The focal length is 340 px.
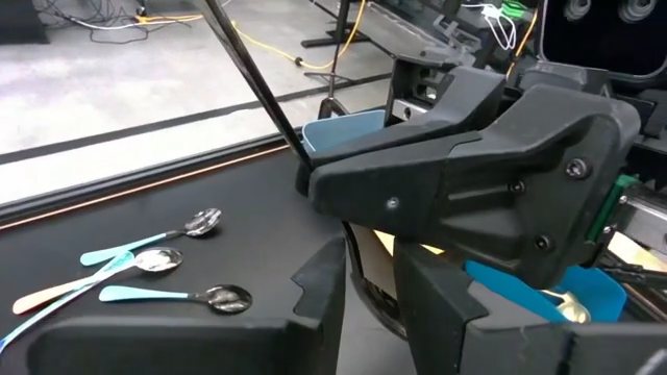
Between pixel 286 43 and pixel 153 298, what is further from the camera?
pixel 286 43

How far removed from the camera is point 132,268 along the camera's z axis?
414mm

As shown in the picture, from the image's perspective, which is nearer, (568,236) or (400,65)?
(568,236)

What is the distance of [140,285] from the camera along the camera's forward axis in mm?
402

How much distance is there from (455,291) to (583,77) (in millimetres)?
92

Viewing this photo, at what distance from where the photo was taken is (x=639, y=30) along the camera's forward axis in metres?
0.10

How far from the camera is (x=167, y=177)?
51.7 cm

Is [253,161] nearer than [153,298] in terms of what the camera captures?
No

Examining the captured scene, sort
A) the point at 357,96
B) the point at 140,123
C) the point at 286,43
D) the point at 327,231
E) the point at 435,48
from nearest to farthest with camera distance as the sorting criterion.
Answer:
the point at 327,231
the point at 140,123
the point at 357,96
the point at 286,43
the point at 435,48

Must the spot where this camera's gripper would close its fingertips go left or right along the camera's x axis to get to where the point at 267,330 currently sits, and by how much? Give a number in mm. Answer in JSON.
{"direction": "left", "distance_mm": 17}

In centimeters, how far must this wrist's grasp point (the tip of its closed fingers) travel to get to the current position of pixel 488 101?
6.7

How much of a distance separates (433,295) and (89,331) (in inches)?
2.35

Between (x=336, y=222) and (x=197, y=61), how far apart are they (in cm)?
221.9

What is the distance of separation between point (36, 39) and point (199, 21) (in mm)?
1084

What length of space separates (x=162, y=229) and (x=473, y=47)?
290.3 centimetres

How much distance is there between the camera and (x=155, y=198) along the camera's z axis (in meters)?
0.49

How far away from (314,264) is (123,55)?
8.801ft

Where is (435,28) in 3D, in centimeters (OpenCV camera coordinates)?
(92.6, -152.6, 314.9)

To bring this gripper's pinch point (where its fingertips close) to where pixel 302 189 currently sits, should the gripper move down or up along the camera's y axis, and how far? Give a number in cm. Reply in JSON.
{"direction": "up", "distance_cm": 2.0}

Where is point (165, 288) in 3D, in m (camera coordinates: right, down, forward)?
(-0.208, 0.118, 0.408)

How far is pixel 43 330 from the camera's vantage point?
1.152 feet

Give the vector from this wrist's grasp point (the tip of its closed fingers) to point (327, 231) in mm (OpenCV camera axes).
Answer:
(-23, 43, 405)

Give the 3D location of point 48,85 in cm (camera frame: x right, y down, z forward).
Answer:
(-158.4, -57.9, 183.5)

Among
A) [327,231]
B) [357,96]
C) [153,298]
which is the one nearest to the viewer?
[153,298]

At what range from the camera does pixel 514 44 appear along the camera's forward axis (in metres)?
1.86

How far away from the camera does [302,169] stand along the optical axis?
0.305 feet

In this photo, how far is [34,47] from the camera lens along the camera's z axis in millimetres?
2053
